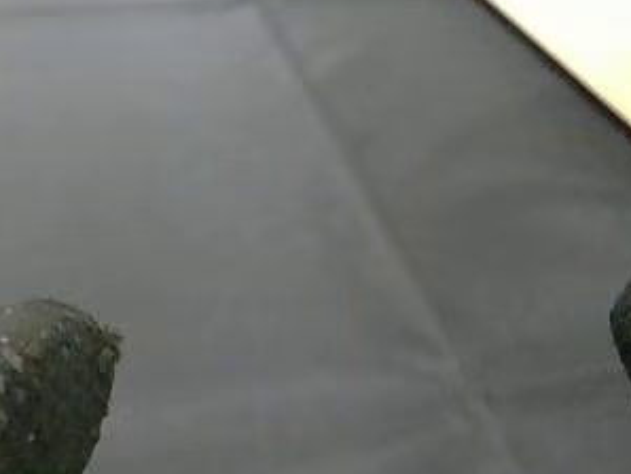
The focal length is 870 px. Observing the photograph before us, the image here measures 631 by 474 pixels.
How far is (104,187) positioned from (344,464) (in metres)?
0.118

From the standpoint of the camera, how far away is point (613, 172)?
0.280 meters

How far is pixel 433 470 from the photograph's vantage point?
18.7cm

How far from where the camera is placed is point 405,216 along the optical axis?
0.840 feet

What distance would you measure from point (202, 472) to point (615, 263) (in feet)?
0.439

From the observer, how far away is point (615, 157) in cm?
28.7

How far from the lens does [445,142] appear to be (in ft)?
0.944

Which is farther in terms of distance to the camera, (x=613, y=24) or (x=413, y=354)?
(x=613, y=24)

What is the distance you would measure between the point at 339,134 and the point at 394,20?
3.55 inches

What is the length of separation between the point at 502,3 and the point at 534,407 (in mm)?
208

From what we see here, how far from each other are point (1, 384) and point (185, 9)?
29.9 centimetres

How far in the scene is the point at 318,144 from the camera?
0.283 m

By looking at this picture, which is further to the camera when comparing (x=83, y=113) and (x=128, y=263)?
(x=83, y=113)

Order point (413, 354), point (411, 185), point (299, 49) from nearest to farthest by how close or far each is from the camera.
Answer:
point (413, 354), point (411, 185), point (299, 49)

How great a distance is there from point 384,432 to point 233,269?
0.212 feet

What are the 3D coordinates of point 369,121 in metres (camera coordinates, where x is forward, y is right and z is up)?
(0.296, 0.018, 0.039)

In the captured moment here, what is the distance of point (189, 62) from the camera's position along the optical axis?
319mm

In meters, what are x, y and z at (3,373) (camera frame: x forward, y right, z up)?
(0.075, -0.027, -0.012)

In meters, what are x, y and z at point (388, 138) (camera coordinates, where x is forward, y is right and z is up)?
(0.288, 0.024, 0.033)

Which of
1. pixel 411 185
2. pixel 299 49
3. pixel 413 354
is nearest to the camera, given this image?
pixel 413 354

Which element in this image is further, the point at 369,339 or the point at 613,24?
the point at 613,24

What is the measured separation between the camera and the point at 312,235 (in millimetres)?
246

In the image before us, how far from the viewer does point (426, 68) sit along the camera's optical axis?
32.6cm
